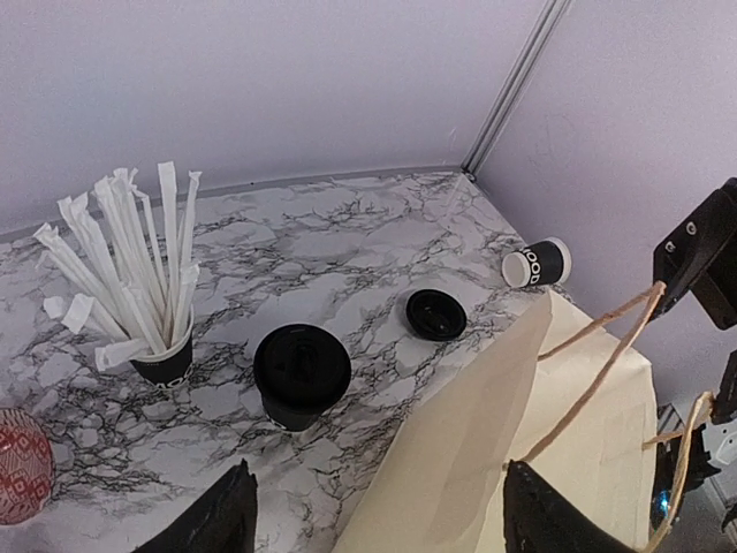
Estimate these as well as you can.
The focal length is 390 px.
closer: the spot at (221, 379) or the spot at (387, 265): the spot at (221, 379)
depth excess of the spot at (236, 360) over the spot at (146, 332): 158 millimeters
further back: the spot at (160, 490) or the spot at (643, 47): the spot at (643, 47)
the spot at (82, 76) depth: 361 millimeters
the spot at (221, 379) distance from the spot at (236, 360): 32 millimeters
